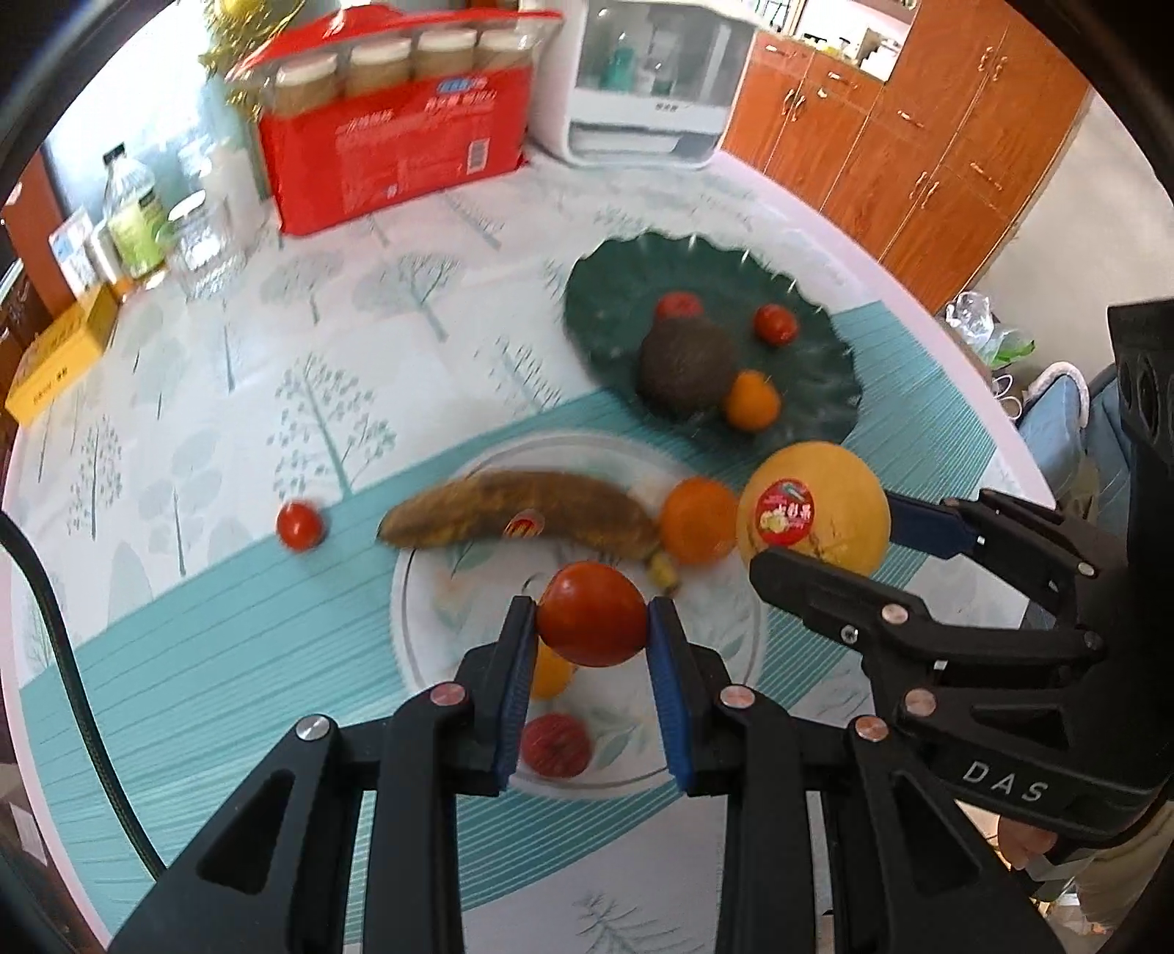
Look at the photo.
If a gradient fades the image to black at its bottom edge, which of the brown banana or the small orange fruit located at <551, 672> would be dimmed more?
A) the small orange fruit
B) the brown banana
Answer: A)
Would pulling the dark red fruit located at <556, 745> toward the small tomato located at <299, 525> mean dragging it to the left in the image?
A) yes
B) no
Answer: A)
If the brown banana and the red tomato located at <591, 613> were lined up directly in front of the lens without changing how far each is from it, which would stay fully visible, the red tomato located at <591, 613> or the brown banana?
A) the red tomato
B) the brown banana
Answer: A)
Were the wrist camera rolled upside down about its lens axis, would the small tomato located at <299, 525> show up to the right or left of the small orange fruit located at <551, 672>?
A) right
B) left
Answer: A)
